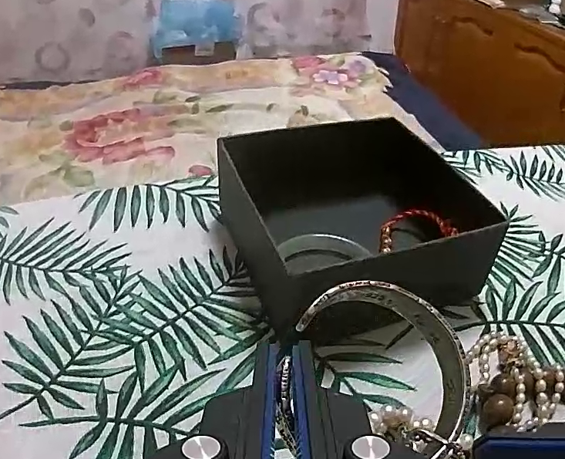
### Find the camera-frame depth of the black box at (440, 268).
23.4 cm.

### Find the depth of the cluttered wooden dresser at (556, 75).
131.7 cm.

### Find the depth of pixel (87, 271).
27.3 cm.

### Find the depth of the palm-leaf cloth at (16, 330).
23.3 cm.

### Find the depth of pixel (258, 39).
202.9 cm.

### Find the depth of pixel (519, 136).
154.0 cm.

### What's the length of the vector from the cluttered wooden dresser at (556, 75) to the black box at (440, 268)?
145.7 cm.

